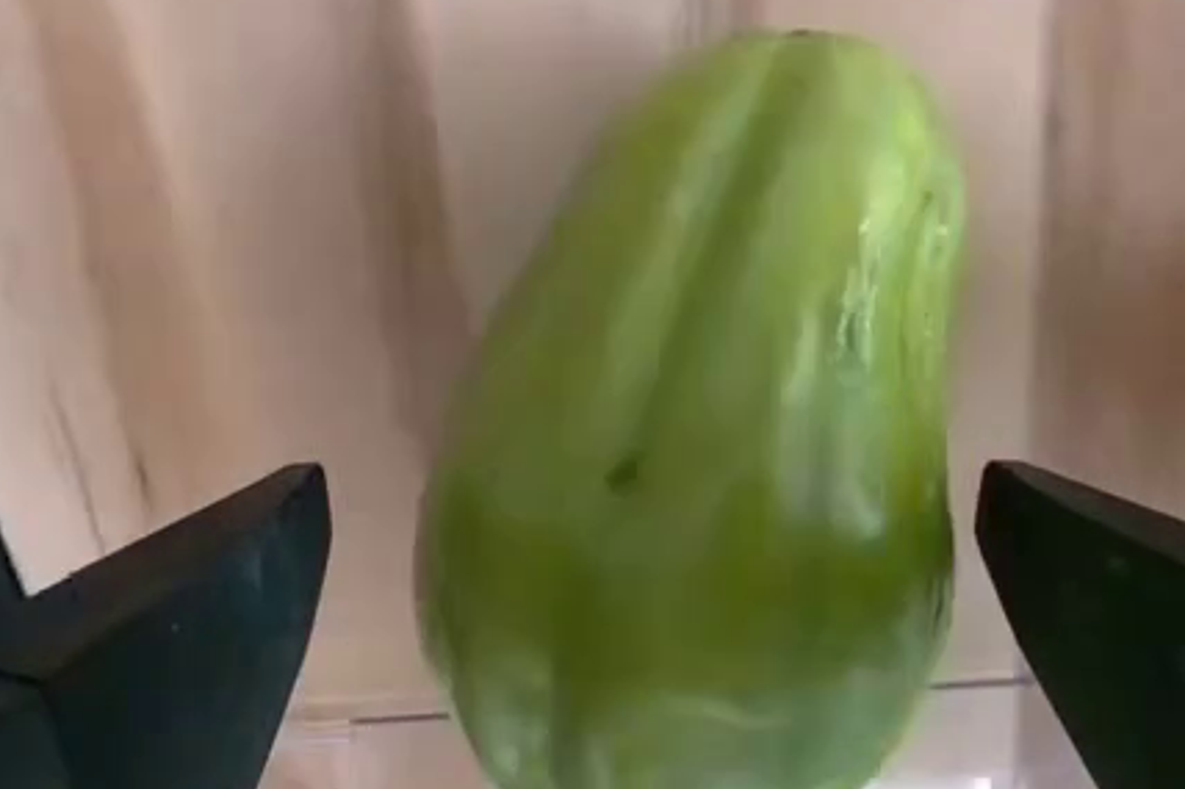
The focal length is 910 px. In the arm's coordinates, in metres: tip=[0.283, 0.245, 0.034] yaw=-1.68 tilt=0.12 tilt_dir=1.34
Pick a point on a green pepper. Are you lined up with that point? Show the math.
Green pepper: at (696, 402)
Going straight down, the gripper lands at: (673, 504)
Error right in the image ≈ 0.002 m
Error up in the image ≈ 0.019 m
Image right, in the arm's axes = (cos(yaw), sin(yaw)) = (cos(-1.68), sin(-1.68)) = (-0.109, -0.994)
Image up, in the arm's axes = (-sin(yaw), cos(yaw)) = (0.994, -0.109)
Move = error right × image right + error up × image up = 0.002 × (-0.109, -0.994) + 0.019 × (0.994, -0.109) = (0.019, -0.004) m
Target = tip + move = (0.283, 0.245) + (0.019, -0.004) = (0.302, 0.241) m
Distance to move = √(0.019² + (-0.004)²) = 0.019 m
Lined up (within 0.02 m)? 0.019 < 0.02, so yes
